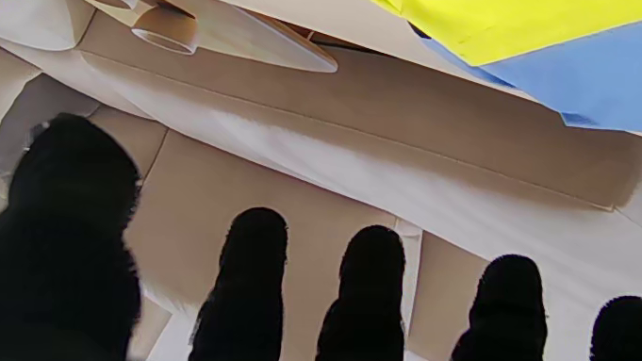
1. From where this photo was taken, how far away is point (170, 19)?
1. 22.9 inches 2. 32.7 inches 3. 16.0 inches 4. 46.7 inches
2. 32.7 inches
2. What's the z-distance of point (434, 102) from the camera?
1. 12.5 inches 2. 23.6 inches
2. 23.6 inches
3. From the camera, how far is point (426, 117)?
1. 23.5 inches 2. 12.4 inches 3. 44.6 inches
1. 23.5 inches
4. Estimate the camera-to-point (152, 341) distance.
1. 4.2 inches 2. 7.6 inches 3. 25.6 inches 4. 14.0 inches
3. 25.6 inches
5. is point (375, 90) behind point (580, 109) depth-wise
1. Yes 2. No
1. Yes
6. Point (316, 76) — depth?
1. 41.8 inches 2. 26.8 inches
2. 26.8 inches
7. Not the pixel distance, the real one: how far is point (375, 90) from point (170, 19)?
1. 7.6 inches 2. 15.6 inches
2. 15.6 inches
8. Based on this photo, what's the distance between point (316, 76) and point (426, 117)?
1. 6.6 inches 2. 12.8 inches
1. 6.6 inches
